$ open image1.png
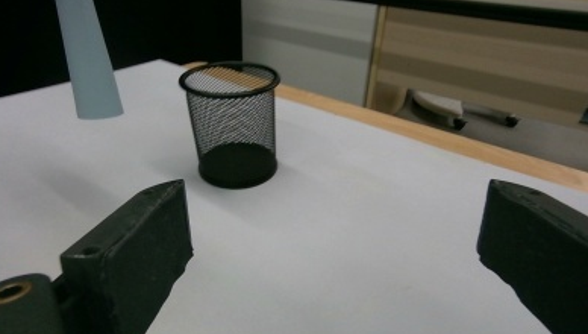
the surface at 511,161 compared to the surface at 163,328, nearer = The surface at 163,328
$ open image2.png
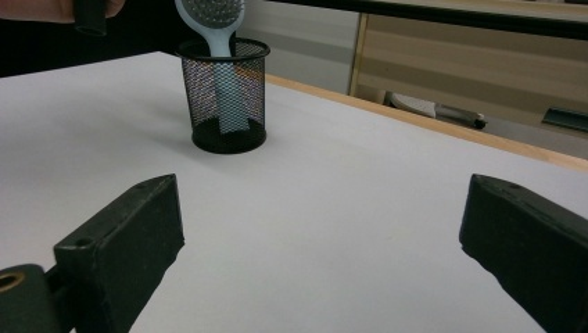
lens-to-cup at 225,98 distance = 0.284 metres
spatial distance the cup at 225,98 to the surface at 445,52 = 1.257 metres
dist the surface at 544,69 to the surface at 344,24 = 0.805 metres
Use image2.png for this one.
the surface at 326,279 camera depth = 0.192 metres
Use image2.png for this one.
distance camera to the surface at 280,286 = 0.186 metres
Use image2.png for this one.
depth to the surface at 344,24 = 1.399 metres
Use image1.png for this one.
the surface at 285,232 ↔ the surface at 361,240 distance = 0.063 metres
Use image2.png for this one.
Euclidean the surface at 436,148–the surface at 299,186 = 0.185 metres
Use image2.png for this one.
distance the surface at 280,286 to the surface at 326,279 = 0.030 metres
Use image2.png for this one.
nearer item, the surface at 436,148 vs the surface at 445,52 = The surface at 436,148
